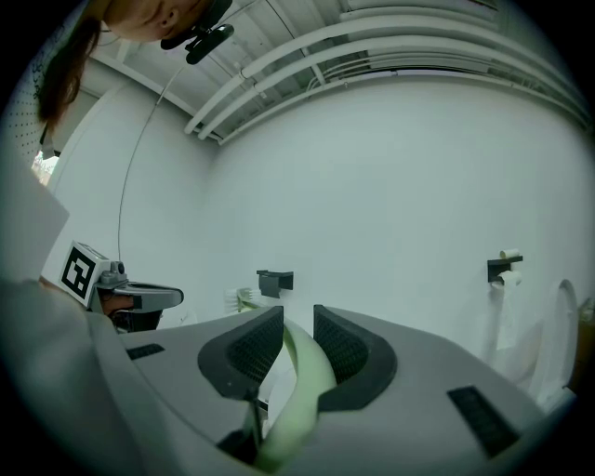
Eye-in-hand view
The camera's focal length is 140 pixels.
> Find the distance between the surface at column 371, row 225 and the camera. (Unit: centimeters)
~59.8 cm
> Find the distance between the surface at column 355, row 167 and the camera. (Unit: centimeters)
~67.5 cm
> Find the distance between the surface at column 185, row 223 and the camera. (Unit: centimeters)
~117.2 cm
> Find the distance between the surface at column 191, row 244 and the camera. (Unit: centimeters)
~121.3 cm
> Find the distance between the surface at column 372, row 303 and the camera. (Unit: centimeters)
~53.6 cm
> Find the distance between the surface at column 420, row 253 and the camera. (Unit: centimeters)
~48.1 cm
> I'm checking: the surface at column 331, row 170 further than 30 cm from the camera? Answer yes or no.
yes
